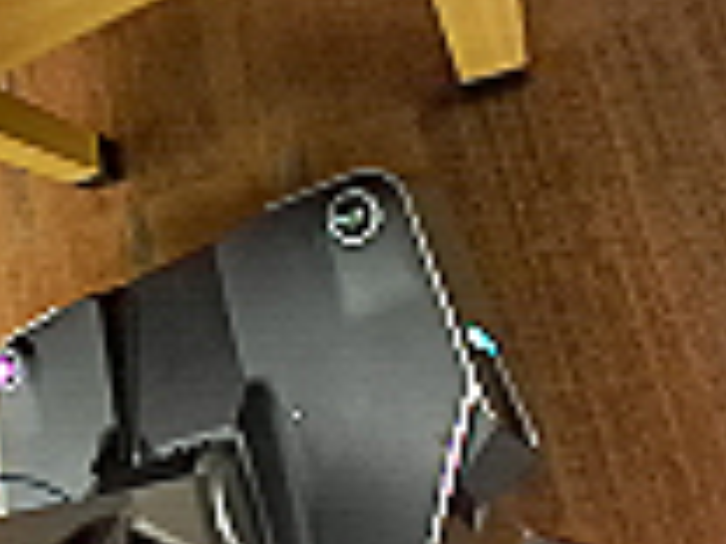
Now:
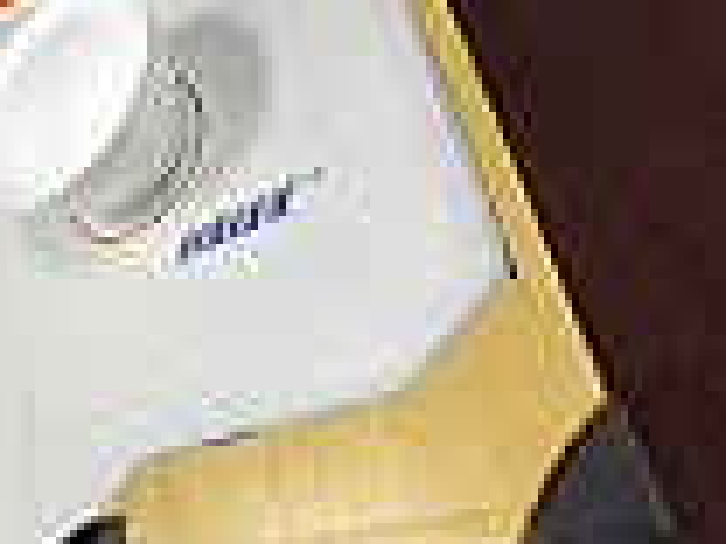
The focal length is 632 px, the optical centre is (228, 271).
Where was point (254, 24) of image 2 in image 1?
out of view
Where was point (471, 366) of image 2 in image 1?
out of view
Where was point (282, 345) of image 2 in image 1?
out of view
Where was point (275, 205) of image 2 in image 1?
out of view
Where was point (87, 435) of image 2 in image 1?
out of view
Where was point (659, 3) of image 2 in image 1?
out of view
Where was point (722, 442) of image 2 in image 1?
[651, 93]
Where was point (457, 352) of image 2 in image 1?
out of view
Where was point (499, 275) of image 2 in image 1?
out of view
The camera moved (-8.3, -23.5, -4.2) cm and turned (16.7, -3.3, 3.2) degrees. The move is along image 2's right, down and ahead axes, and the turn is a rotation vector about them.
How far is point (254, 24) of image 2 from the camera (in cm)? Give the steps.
In image 1: out of view, so can't triangulate
Depth by eye ≈ 38.8 cm
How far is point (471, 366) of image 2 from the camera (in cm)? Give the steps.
In image 1: out of view, so can't triangulate
Depth by eye ≈ 25.2 cm
